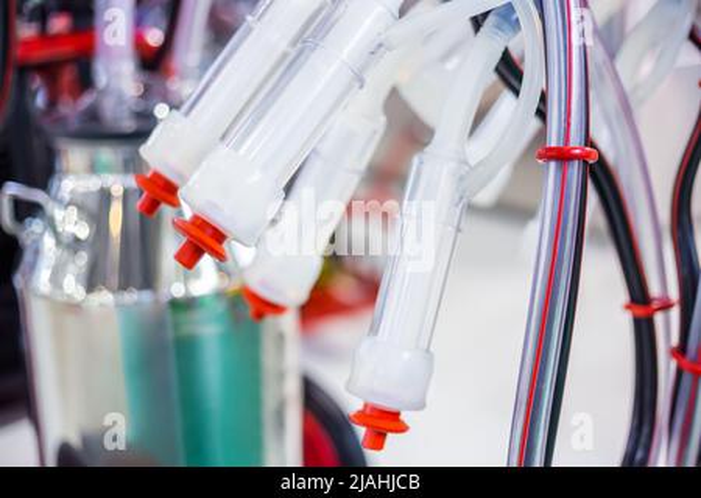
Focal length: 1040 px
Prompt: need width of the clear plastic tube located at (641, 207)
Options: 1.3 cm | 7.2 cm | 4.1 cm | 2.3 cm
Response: 2.3 cm

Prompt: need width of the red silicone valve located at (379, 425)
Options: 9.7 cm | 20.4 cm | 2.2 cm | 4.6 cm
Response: 4.6 cm

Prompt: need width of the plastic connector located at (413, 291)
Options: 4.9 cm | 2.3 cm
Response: 4.9 cm

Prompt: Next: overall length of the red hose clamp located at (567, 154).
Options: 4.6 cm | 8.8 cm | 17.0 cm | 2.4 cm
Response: 4.6 cm

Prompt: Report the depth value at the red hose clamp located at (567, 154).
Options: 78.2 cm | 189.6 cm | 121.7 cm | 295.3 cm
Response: 78.2 cm

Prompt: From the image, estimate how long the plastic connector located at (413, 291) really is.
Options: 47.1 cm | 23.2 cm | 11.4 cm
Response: 23.2 cm

